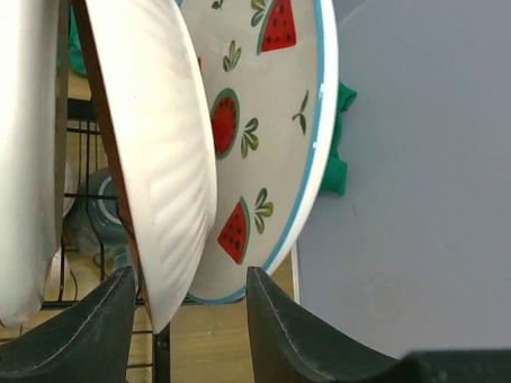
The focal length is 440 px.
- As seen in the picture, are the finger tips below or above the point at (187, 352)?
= above
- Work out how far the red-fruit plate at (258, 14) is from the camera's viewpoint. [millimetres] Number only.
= 230
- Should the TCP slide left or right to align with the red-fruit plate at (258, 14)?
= right
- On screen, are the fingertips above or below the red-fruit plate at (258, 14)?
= below
